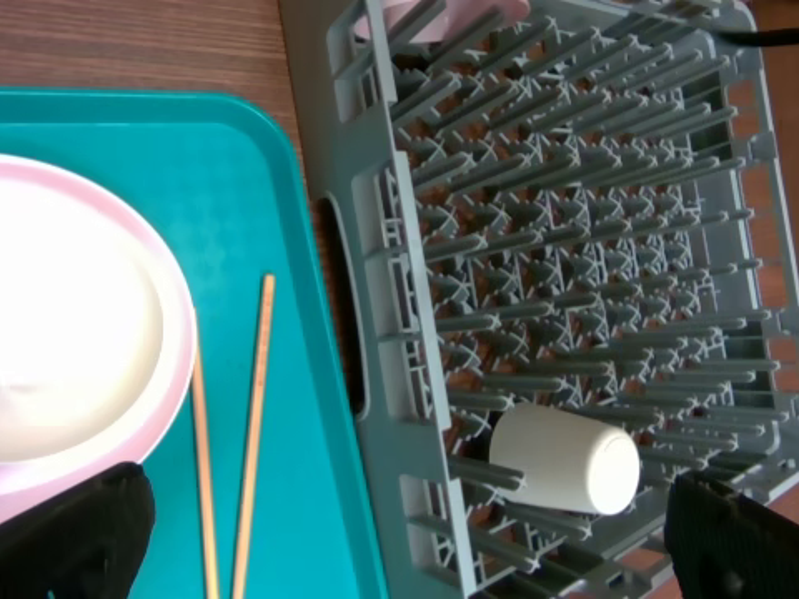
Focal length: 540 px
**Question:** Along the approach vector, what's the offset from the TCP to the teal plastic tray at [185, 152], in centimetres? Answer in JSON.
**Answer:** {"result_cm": 27.4}

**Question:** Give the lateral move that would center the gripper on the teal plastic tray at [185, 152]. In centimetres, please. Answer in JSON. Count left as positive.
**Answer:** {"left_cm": 14.1}

